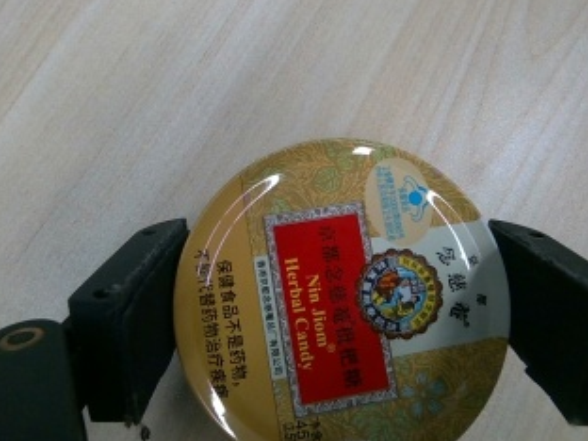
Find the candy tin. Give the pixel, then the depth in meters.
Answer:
[340, 293], 0.085 meters

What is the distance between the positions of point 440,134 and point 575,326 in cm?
6.5

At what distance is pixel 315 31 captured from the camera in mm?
119

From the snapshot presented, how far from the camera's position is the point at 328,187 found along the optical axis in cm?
7.9

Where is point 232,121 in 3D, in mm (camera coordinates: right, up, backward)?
(-17, 27, -114)

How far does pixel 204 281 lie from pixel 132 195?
46 millimetres

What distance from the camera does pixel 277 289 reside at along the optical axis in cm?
8.5

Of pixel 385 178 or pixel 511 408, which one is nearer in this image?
pixel 385 178

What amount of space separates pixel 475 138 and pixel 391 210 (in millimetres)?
58

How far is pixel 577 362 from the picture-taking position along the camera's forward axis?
67 mm

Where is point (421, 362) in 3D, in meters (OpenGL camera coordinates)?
(0.026, -0.029, -0.084)

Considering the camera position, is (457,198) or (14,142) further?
(14,142)

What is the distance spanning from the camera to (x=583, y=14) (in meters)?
0.124

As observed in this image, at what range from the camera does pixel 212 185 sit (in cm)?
11.1

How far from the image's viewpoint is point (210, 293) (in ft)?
0.256

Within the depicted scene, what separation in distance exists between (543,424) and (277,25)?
5.19 inches

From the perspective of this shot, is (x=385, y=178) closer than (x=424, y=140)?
Yes

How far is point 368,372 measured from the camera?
0.083m
